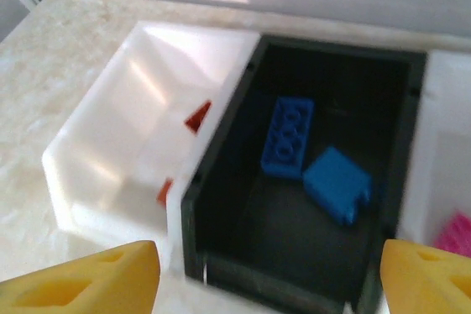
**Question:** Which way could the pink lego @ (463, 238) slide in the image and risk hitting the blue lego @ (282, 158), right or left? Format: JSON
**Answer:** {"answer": "left"}

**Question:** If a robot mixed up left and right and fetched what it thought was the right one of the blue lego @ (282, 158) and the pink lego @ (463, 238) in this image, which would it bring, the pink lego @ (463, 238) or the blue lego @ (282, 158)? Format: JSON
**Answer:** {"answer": "the blue lego"}

